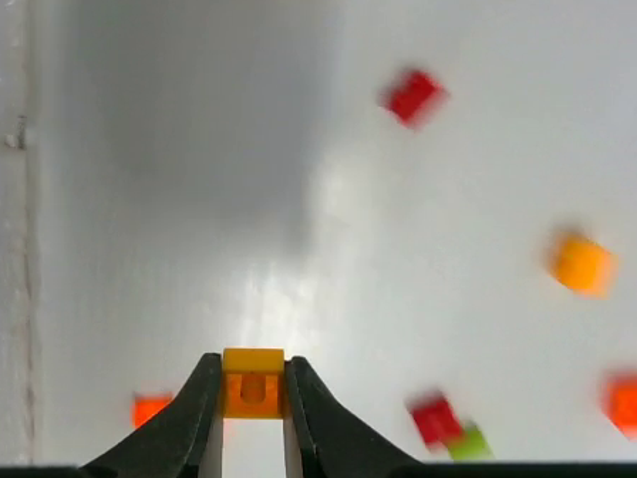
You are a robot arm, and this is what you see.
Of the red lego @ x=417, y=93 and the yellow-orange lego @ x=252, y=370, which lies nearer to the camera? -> The yellow-orange lego is nearer the lens.
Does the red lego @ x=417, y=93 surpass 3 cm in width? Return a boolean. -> false
